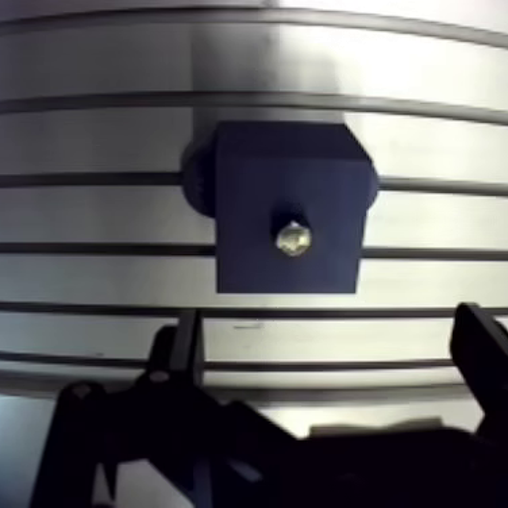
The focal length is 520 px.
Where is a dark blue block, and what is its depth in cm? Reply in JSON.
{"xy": [293, 169], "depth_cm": 23.8}
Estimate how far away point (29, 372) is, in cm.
39.8
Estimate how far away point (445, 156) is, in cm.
30.5
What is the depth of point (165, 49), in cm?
27.5
